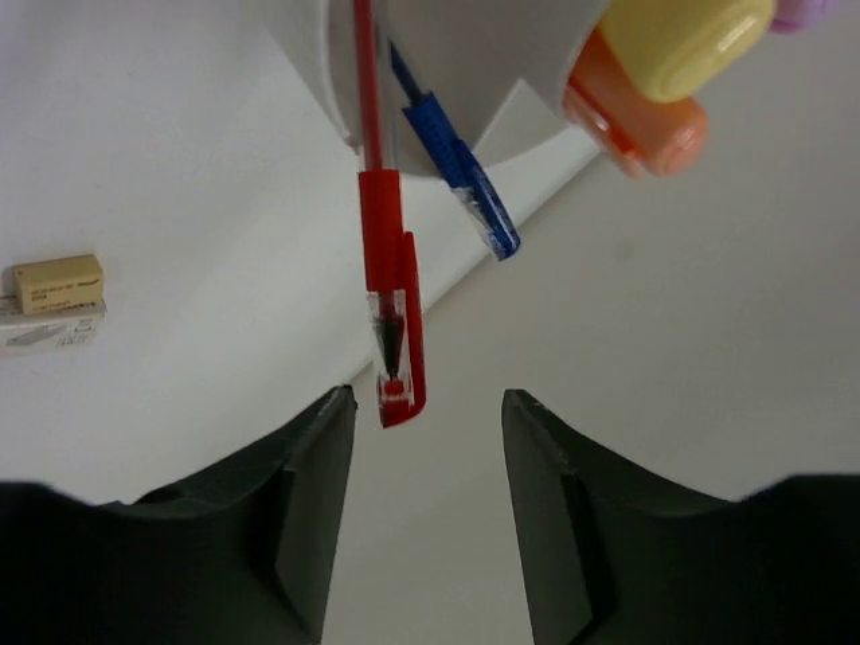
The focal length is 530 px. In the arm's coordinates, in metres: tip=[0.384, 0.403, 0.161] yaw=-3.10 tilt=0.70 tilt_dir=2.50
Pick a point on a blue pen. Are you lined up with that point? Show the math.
Blue pen: at (457, 175)
Where the gripper would land if it went straight down: (194, 46)
Error right in the image: about 0.043 m
Error up in the image: about 0.012 m (measured parallel to the ground, though from here the point appears below the landing spot)
Image right, in the arm's axes = (cos(yaw), sin(yaw)) = (cos(-3.10), sin(-3.10)) = (-0.999, -0.042)
Image up, in the arm's axes = (-sin(yaw), cos(yaw)) = (0.042, -0.999)
Move = error right * image right + error up * image up = 0.043 * (-0.999, -0.042) + 0.012 * (0.042, -0.999) = (-0.042, -0.014) m
Target = tip + move = (0.384, 0.403) + (-0.042, -0.014) = (0.342, 0.389) m
Distance to move = sqrt((-0.042)^2 + (-0.014)^2) = 0.044 m
Lined up (within 0.02 m)? 0.044 >= 0.02, so no
